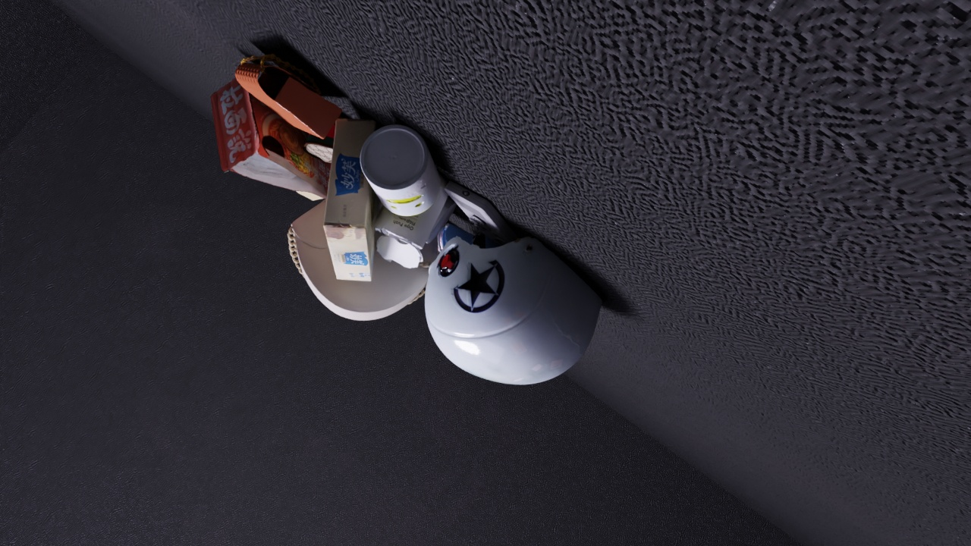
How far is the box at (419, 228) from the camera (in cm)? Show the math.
Endpoints: (442, 180), (397, 263)
True size: about 13.2 cm
Size in pixels = sqrt((442 - 397)^2 + (263 - 180)^2) = 94 px
Focal length: about 700 px
Depth = focal length * true size / size in pixels = 700 * 13.2 / 94 = 98.3 cm
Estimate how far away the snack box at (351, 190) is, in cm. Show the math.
Endpoints: (349, 120), (348, 281)
True size: about 22.2 cm
Size in pixels = sqrt((349 - 348)^2 + (281 - 120)^2) = 161 px
Depth = focal length * true size / size in pixels = 700 * 22.2 / 161 = 96.5 cm
